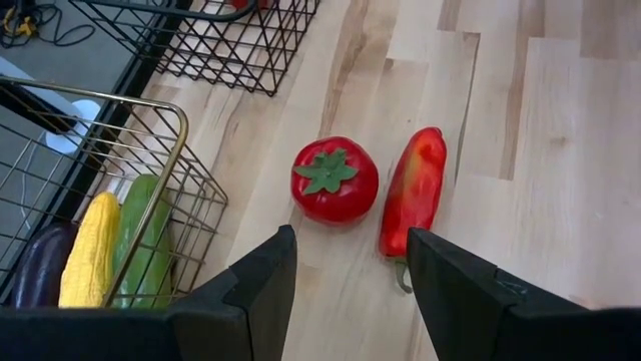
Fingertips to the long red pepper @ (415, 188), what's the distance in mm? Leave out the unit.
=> 149
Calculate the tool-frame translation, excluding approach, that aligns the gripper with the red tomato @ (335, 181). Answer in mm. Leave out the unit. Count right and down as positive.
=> (-3, 20)
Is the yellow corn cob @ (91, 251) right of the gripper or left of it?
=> left
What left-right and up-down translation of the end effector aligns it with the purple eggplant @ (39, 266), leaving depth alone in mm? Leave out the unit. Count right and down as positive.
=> (-252, 104)
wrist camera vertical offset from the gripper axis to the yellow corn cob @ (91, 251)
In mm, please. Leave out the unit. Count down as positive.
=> 91
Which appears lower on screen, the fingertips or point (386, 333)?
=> point (386, 333)
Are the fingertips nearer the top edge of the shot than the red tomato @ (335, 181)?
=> no
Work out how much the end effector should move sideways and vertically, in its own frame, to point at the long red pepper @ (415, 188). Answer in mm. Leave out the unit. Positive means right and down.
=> (59, 31)
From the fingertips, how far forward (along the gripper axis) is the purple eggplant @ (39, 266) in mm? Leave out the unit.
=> 135
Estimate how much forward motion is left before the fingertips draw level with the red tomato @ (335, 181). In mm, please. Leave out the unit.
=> 117
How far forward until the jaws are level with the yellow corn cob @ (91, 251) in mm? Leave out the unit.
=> 139
